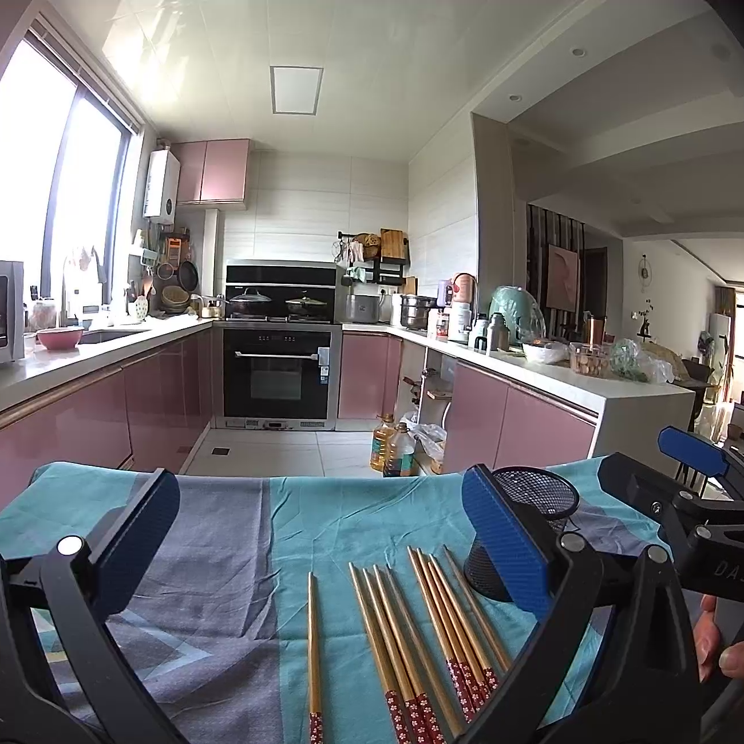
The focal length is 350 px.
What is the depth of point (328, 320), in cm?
251.5
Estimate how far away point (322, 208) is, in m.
2.722
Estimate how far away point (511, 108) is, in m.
1.359
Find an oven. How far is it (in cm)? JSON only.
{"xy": [277, 375], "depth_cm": 240.4}
